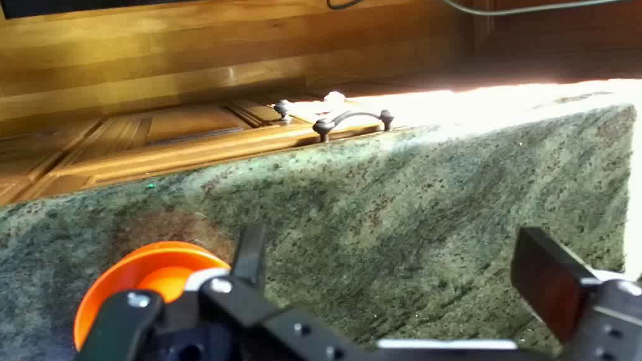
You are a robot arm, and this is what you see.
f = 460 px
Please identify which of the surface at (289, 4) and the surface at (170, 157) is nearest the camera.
The surface at (170, 157).

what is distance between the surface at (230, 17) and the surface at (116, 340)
Approx. 118.6 cm.

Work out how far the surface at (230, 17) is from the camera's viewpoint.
Approx. 117.4 cm.

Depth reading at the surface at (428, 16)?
Approx. 133.3 cm.

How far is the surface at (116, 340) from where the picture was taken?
Approx. 9.1 cm.

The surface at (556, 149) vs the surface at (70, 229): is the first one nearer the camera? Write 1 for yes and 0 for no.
0

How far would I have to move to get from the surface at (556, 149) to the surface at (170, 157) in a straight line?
Approx. 35.1 cm.

